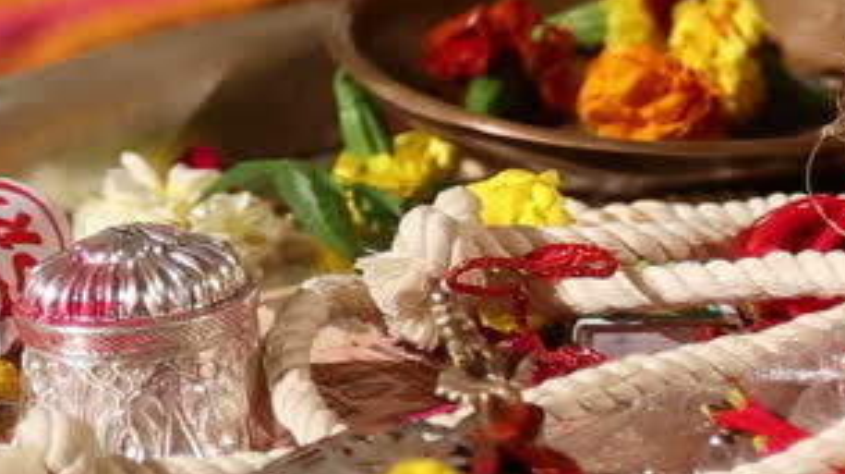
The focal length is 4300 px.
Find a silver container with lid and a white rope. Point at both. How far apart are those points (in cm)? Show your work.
Silver container with lid: at (148, 342), depth ≈ 79.0 cm
White rope: at (610, 386), depth ≈ 80.0 cm
Gap across the image ≈ 8.5 cm
Depth gap = 80.0 − 79.0 = 1.0 cm
Straight-line distance = √(gap across the image² + depth gap²) = √(8.5² + 1.0²) = 8.6 cm
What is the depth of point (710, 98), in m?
0.914
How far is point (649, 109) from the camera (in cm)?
90.7
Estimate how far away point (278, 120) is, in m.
0.990
